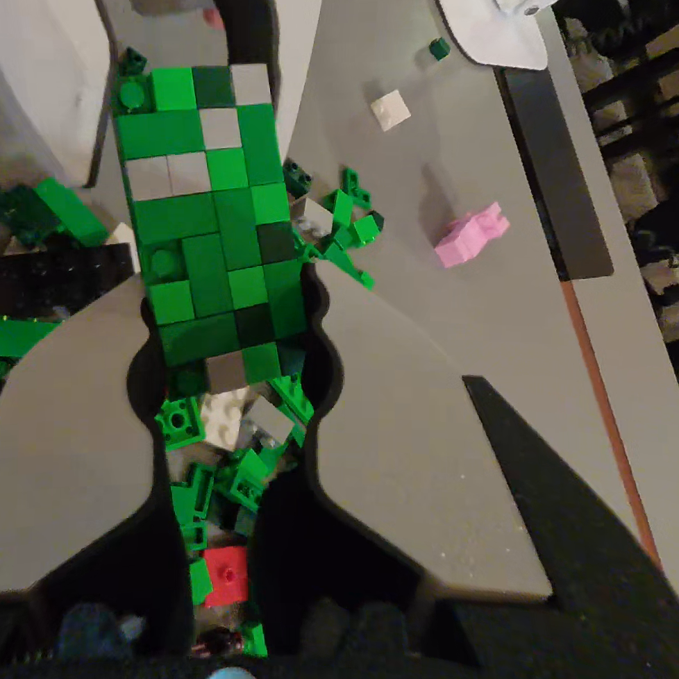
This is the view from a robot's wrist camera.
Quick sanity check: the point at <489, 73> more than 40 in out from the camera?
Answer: Nope.
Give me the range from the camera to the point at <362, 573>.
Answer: Roughly 2.8 in.
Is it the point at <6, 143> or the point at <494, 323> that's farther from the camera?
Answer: The point at <494, 323>.
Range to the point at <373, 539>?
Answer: Roughly 2.8 in.
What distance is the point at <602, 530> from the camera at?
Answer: Roughly 3.0 in.
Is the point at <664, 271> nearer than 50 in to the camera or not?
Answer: Nope.
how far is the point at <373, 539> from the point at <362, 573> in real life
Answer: Roughly 0.2 in.
